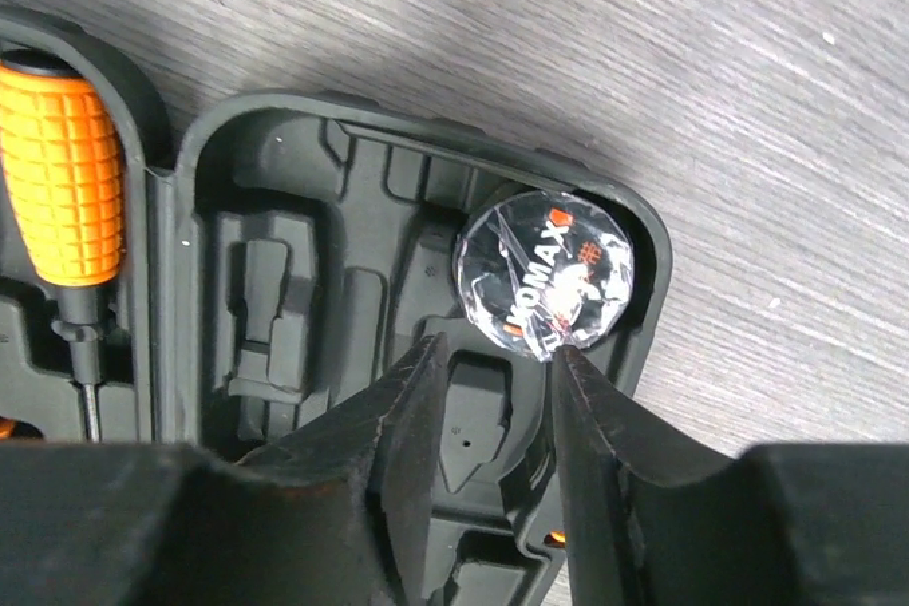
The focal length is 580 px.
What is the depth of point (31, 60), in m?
0.144
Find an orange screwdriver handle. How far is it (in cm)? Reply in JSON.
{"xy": [60, 177], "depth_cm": 15.3}
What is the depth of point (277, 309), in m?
0.185
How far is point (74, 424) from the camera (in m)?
0.204
